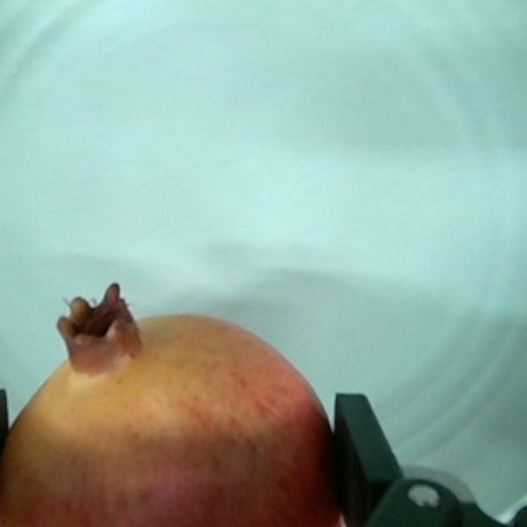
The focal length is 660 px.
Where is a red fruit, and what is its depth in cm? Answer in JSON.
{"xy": [168, 458], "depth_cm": 11.5}
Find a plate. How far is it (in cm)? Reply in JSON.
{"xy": [250, 65], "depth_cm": 18.8}
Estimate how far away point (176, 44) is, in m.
0.189
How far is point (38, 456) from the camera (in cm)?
12.2
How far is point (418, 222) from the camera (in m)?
0.193
